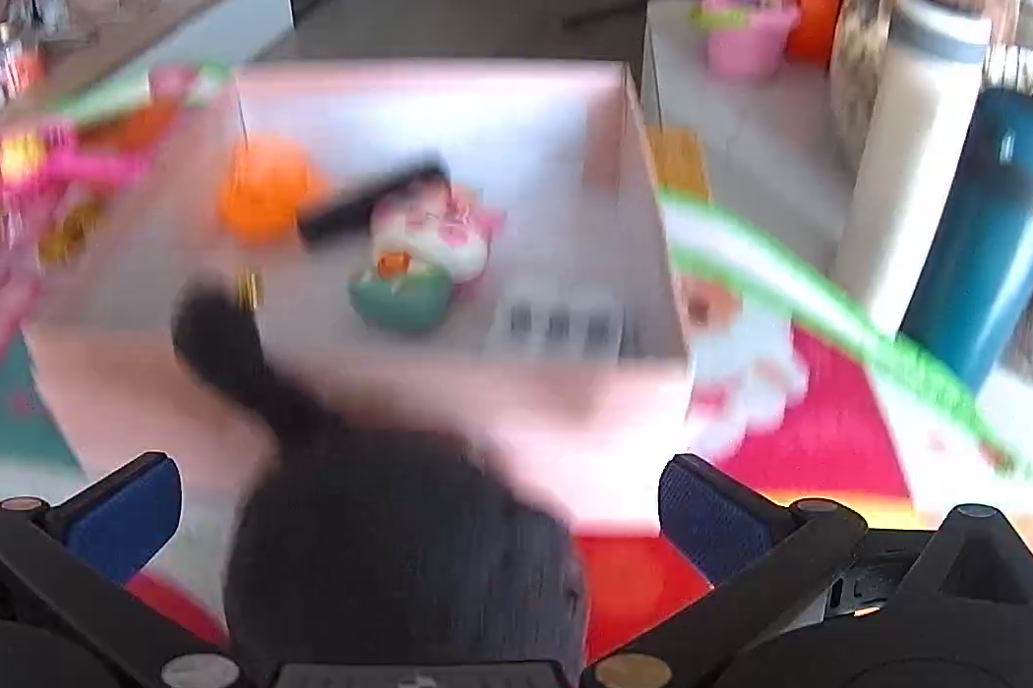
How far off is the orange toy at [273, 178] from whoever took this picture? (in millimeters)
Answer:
Approximately 339 millimeters
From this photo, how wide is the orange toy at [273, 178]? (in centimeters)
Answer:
Approximately 5.3 centimeters
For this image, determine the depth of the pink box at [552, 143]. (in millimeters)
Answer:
Approximately 342 millimeters
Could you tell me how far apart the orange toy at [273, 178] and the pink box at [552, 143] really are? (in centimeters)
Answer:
Approximately 13.3 centimeters
